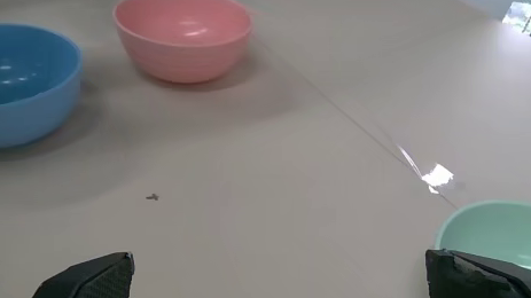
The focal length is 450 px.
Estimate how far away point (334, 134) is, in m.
0.41
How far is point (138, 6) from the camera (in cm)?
44.5
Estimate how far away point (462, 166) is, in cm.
40.1
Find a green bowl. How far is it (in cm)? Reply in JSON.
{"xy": [525, 257], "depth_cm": 29.3}
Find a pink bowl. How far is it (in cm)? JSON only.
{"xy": [182, 33], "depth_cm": 48.2}
